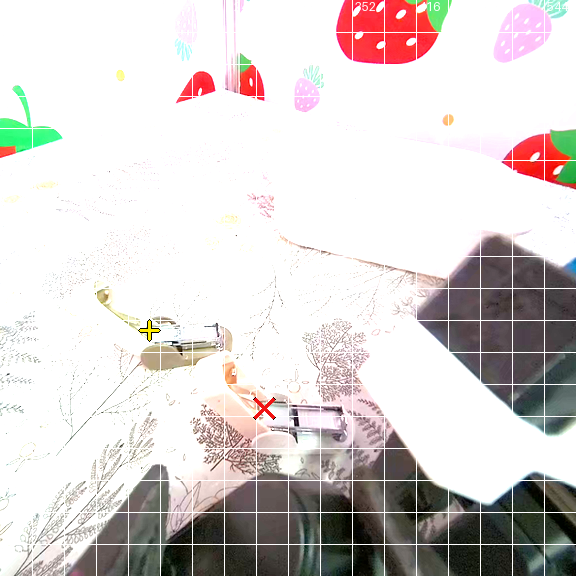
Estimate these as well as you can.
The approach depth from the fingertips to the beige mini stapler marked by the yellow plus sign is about 0.14 m.
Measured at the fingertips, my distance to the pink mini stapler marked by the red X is 0.11 m.
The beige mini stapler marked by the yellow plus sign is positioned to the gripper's left.
